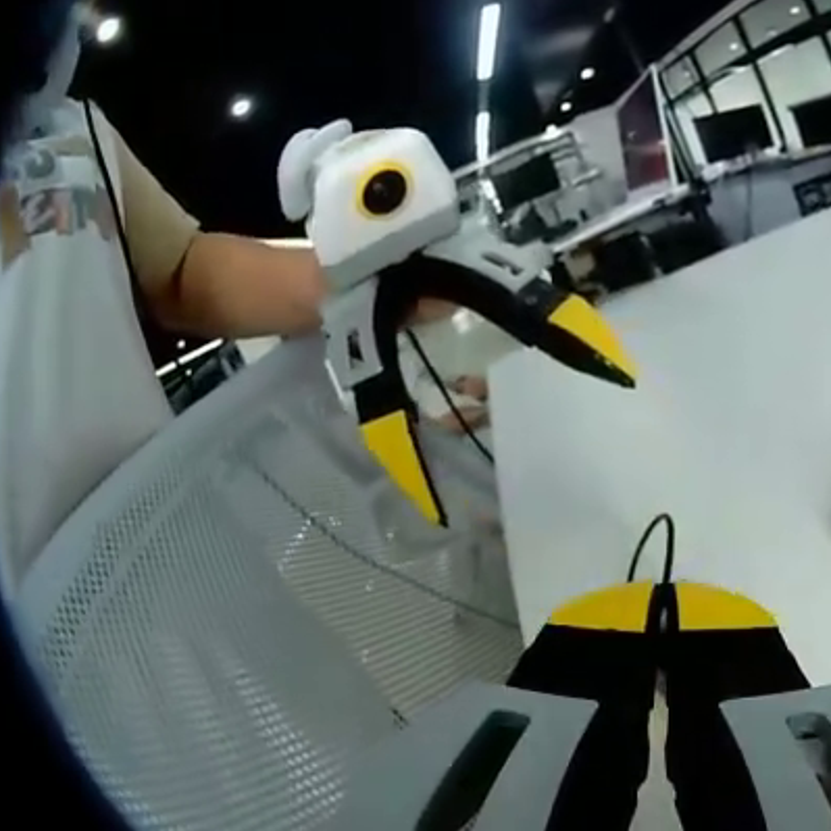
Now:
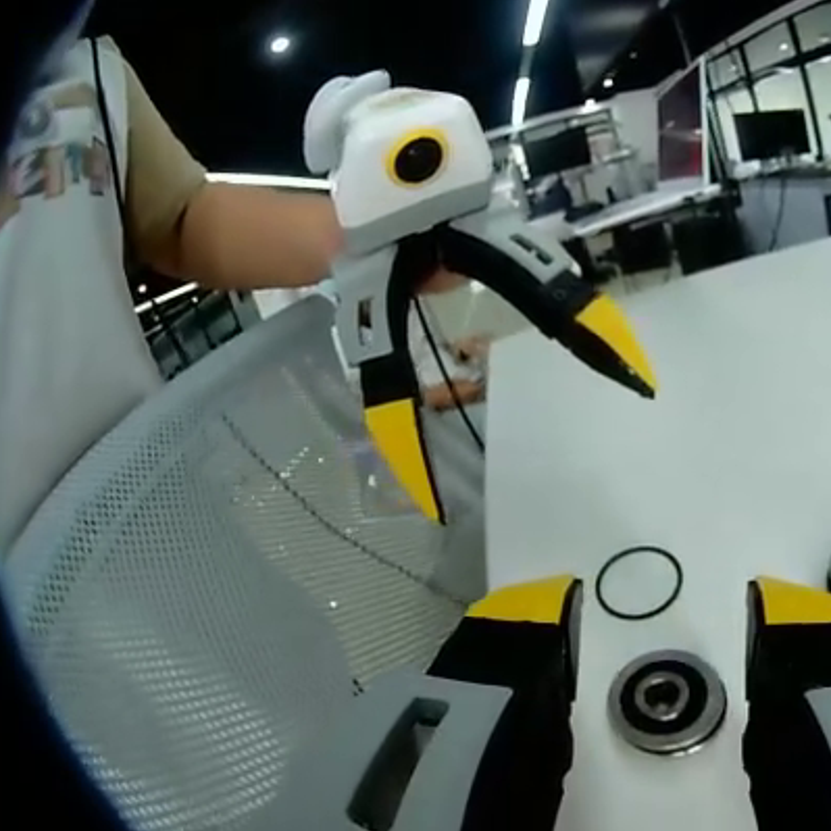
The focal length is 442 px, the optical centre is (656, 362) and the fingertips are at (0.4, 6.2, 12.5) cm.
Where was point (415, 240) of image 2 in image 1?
[393, 271]
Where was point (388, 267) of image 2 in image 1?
[371, 299]
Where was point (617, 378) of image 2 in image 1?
[597, 373]
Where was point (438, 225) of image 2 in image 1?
[413, 254]
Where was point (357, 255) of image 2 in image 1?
[340, 290]
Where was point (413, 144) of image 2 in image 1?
[377, 178]
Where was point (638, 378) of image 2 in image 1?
[616, 368]
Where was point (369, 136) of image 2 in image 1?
[336, 176]
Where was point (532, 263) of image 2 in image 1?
[503, 276]
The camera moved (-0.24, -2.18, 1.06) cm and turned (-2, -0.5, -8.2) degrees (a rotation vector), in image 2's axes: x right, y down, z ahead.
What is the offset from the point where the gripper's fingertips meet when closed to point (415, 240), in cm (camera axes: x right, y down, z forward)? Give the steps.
Same point in image 1: (393, 271)
Lens distortion: too large to triangulate
Depth ≈ 18.6 cm
Right of the camera ≈ -11.7 cm
Down from the camera ≈ -5.9 cm
From the fingertips = (right, down, depth) - fingertips = (-11.7, -5.9, 18.6) - (0.4, 6.2, 12.5) = (-12.1, -12.1, 6.1) cm
Would the fingertips close on that exact spot? no
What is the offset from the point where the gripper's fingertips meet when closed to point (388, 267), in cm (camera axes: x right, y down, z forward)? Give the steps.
Same point in image 1: (371, 299)
Lens distortion: too large to triangulate
Depth ≈ 16.7 cm
Right of the camera ≈ -11.9 cm
Down from the camera ≈ -4.2 cm
From the fingertips = (right, down, depth) - fingertips = (-11.9, -4.2, 16.7) - (0.4, 6.2, 12.5) = (-12.3, -10.4, 4.2) cm
Would the fingertips close on that exact spot? no
